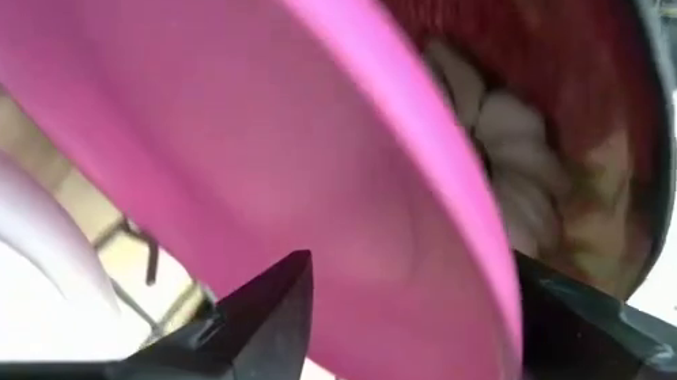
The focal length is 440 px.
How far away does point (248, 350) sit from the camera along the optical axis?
6.1cm

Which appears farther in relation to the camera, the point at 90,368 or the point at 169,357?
the point at 169,357

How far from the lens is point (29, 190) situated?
19.3cm

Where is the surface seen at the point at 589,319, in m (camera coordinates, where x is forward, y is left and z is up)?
(0.066, -0.039, -0.020)

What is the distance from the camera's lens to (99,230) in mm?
230

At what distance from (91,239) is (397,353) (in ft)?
0.57

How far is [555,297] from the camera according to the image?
74mm

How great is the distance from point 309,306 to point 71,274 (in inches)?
7.25

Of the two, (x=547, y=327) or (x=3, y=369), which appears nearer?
(x=3, y=369)

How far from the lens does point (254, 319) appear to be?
6.8 cm

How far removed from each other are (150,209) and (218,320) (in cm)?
13.8

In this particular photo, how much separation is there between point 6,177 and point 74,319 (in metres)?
0.09

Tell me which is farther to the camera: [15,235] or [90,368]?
[15,235]

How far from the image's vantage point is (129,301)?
0.26m

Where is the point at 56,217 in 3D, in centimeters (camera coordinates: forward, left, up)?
(20.6, 13.0, -1.3)

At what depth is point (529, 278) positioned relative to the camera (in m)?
0.08

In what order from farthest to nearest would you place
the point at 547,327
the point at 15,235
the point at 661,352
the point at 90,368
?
the point at 15,235, the point at 547,327, the point at 661,352, the point at 90,368

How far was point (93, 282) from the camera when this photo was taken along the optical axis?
0.784 feet

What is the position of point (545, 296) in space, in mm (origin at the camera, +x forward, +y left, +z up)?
(77, -37, -19)

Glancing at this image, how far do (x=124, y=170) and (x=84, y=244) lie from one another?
0.224ft

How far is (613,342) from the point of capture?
60 millimetres

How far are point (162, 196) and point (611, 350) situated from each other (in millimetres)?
170

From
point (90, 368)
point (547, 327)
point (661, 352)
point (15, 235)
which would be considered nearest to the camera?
point (90, 368)
